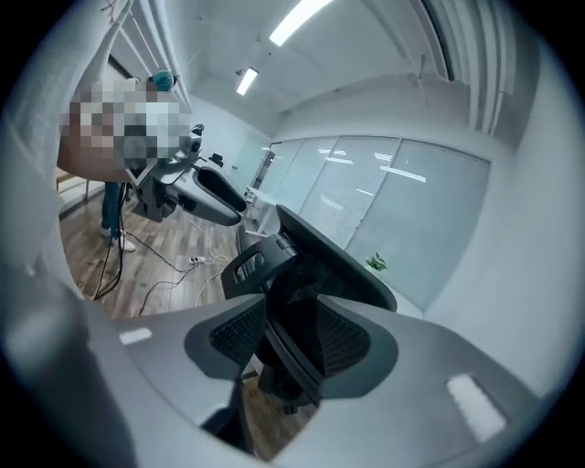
- Straight-line distance, point (367, 121) to point (278, 154)?
Options: 9.2 feet | 13.6 feet
- 9.2 feet
- need distance point (177, 165) to point (375, 211)
Options: 6.2 feet | 3.3 feet
- 6.2 feet
- What's the spatial distance between point (171, 164) and point (345, 166)?
Options: 7.9 feet | 4.2 feet
- 7.9 feet
- How far back from the lens is point (375, 211)?
Options: 5.2 feet | 11.0 feet
- 5.2 feet
- Looking at this photo, would you say point (171, 164) is nearer to the camera than point (345, 166)?
Options: Yes | No
- Yes
- Please tell me the depth of point (177, 165) as seen from the camera.
Options: 0.2 feet | 0.4 feet
- 0.4 feet
